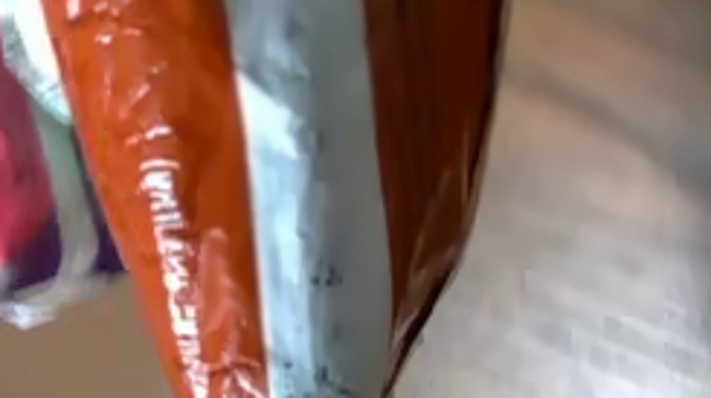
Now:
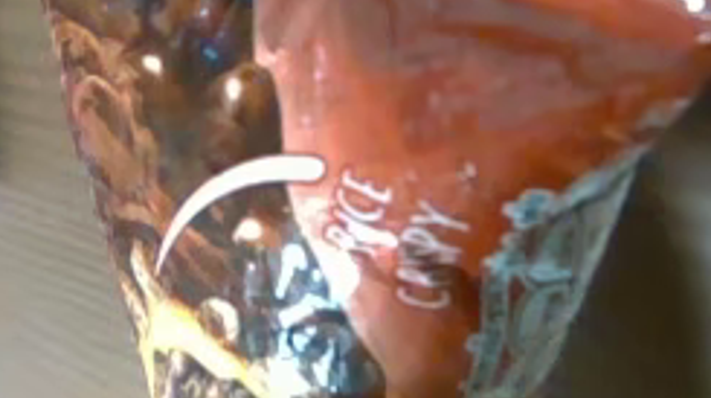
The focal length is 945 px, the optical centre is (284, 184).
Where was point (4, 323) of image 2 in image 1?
[111, 364]
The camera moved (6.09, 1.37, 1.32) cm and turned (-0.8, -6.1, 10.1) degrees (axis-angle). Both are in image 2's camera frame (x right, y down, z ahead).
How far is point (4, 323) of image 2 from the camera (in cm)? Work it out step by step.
Same point in image 1: (111, 364)
Lens distortion: small
With the camera's turn undone = (111, 364) rotated by (0.8, 6.1, -10.1) degrees = (246, 367)
Shift in x = 246 - 4 = 242 px
Pixels from centre = 246 - 284 = -38 px
Depth = (focal length * move right - pixels from centre * move ahead) / shift = (945 * 6.09 - (-38) * 1.32) / 242 = (5755.05 - (-50.16)) / 242 = 5805.21 / 242 = 24.0 cm
